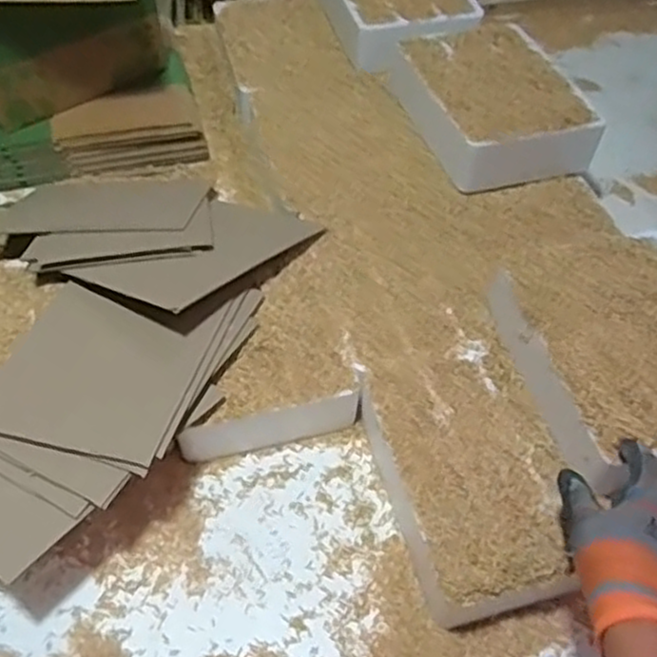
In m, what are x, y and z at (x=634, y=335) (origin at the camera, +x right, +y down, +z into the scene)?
(0.278, 0.006, 0.655)

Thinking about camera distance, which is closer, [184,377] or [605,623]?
[605,623]

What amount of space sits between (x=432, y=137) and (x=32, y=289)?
0.509 m

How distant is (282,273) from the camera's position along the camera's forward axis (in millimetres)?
802

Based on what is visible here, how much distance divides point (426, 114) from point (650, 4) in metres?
0.697

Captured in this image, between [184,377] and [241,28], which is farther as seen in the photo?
[241,28]

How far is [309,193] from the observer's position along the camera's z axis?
2.887 ft

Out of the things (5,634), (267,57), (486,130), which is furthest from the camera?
(267,57)

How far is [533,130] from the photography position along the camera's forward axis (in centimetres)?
84.9

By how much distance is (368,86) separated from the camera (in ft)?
3.326

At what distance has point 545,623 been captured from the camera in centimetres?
64.0

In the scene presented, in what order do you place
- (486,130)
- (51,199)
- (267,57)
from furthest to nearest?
1. (267,57)
2. (51,199)
3. (486,130)

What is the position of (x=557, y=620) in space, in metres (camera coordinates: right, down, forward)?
(0.208, 0.265, 0.645)

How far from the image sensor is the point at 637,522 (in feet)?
1.626

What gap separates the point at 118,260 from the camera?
2.528 feet

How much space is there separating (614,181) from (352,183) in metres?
0.413

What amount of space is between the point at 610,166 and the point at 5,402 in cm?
87.8

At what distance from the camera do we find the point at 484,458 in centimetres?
67.1

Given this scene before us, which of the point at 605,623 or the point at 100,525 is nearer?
the point at 605,623

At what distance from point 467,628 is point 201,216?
527mm

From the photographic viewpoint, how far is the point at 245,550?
2.240 feet

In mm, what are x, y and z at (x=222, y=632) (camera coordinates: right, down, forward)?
(-94, 269, 632)

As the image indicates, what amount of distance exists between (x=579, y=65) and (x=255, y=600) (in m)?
0.994
